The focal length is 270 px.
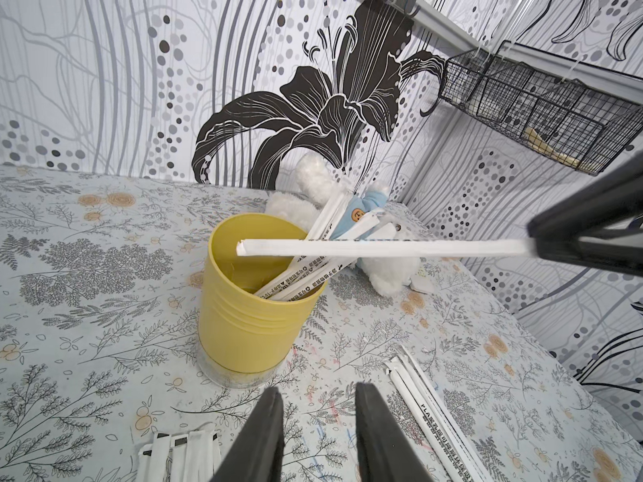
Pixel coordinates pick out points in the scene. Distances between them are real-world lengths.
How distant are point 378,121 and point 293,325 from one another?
0.626m

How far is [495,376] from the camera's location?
0.481 metres

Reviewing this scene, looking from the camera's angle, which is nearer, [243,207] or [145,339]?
[145,339]

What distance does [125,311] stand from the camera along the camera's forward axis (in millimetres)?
319

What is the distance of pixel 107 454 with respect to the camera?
0.228 m

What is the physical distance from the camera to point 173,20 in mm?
423

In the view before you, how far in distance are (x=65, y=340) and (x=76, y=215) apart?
20.0 centimetres

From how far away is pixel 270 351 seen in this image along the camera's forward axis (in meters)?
0.261

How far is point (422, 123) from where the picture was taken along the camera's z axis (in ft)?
2.605

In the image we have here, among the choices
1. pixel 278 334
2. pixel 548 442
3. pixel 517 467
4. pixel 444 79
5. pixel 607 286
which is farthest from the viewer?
pixel 444 79

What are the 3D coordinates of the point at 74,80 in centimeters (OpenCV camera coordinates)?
(-38.0, -23.1, 41.2)

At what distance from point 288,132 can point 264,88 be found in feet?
0.341

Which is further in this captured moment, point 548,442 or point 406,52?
point 406,52

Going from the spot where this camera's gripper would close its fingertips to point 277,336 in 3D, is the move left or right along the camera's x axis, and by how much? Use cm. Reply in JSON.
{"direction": "left", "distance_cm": 3.9}

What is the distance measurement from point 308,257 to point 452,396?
325 millimetres

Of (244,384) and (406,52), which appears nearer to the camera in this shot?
(244,384)

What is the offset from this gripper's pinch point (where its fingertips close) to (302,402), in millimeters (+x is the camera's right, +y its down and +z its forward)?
(-22, 129, 227)

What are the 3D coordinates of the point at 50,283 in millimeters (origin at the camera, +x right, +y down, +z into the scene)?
(-317, 47, 310)

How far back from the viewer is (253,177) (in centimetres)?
64.9

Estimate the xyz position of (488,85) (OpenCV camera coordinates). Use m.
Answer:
(0.429, -0.375, 0.713)

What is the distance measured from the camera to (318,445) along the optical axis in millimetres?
295

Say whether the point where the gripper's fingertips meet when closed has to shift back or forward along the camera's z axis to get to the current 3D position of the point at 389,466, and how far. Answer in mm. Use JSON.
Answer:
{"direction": "back", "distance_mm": 35}

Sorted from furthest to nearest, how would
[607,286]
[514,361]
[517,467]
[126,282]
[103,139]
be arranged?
[607,286] > [514,361] > [103,139] > [517,467] > [126,282]

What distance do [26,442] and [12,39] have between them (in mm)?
469

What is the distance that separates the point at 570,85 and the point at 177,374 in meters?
0.890

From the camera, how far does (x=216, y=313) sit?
0.772 ft

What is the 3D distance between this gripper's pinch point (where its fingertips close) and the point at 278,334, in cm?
15.7
